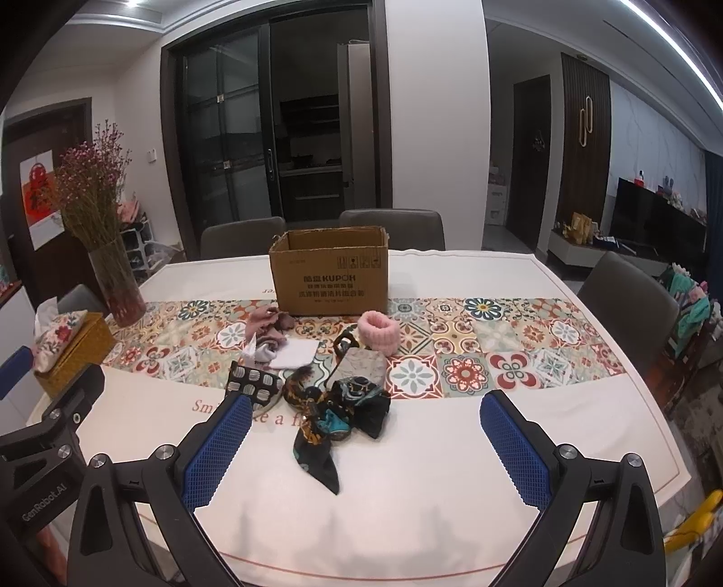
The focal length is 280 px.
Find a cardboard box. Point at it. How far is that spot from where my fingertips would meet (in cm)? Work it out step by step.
Where the fingertips would meet: pixel (368, 388), depth ≈ 12.9 cm
Cardboard box: pixel (327, 272), depth ≈ 53.0 cm
Ahead = object depth - fingertip depth = 53.0 - 12.9 = 40.1 cm
Right of the fingertips ≈ -7.4 cm
Down from the fingertips ≈ -11.2 cm
Total distance = √(ahead² + right² + down²) = √(40.1² + (-7.4)² + (-11.2)²) = 42.3 cm
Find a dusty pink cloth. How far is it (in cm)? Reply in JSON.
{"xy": [267, 323], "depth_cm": 51.8}
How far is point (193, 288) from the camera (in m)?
0.75
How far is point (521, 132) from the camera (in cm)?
261.6
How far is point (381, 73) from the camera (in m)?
1.13
